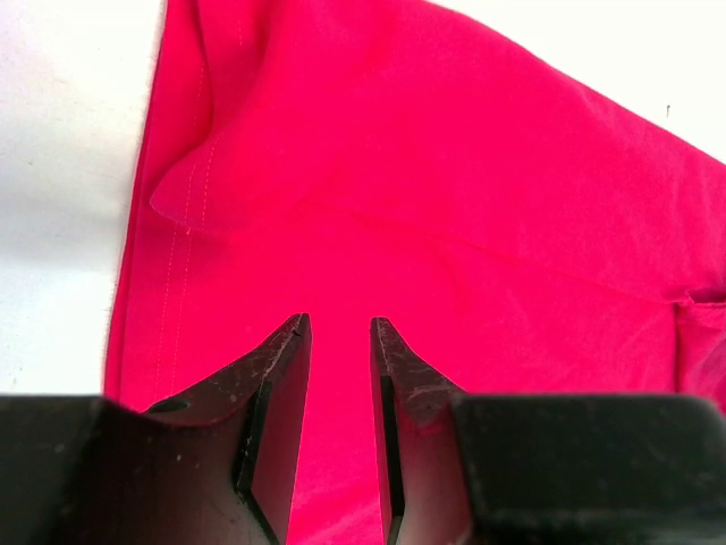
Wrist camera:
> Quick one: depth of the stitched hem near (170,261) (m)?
0.183 metres.
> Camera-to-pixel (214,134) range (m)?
0.159 metres.
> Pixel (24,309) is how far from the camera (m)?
0.166 metres.
